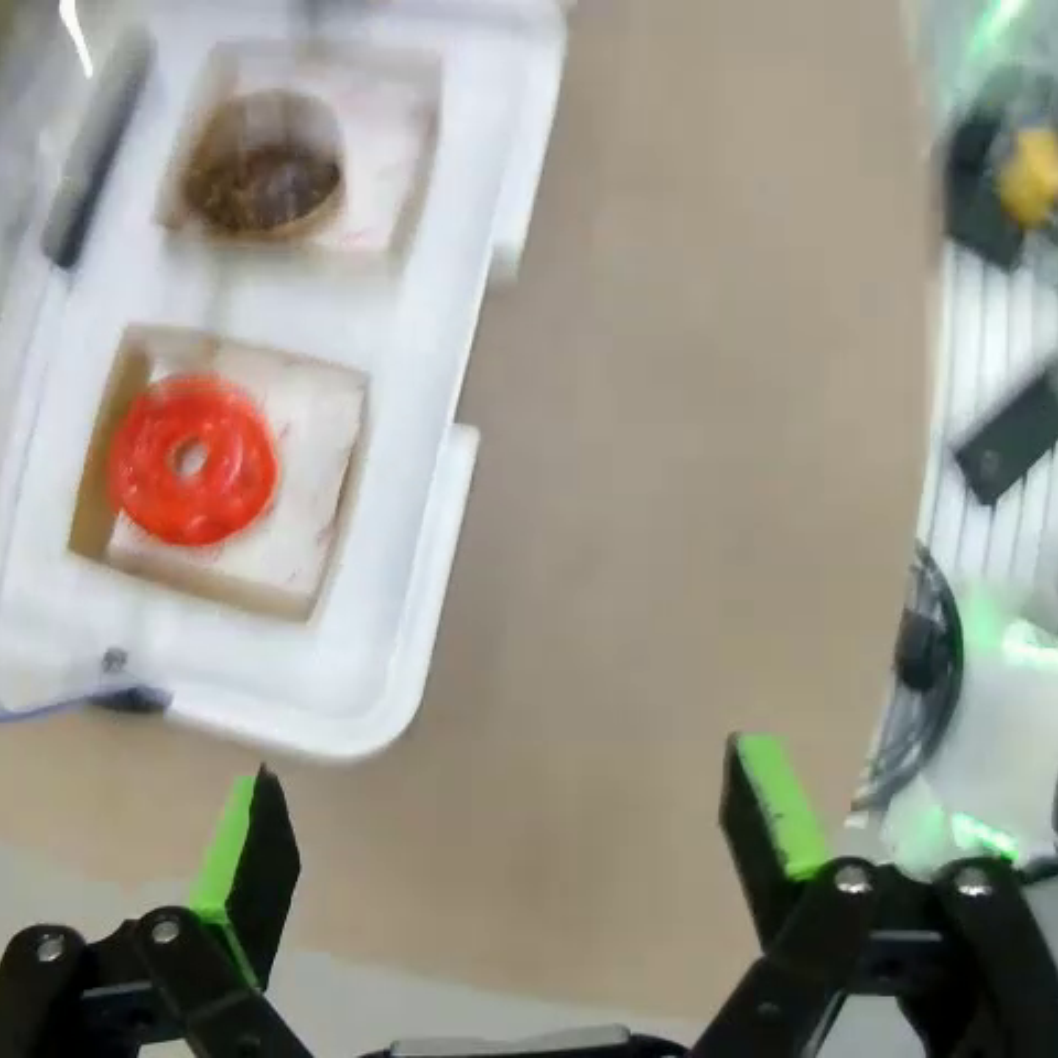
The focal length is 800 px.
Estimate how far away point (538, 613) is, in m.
0.412
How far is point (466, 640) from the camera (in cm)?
41.5
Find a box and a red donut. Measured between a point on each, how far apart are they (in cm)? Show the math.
Box: pixel (272, 567), depth ~ 41.4 cm
Red donut: pixel (188, 417), depth ~ 39.2 cm
Offset across the image ~ 8.7 cm
Depth offset = 41.4 - 39.2 = 2.2 cm
Total distance = sqrt(offset across the image**2 + depth offset**2) = sqrt(8.7**2 + 2.2**2) = 9.0 cm
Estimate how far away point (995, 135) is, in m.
0.519
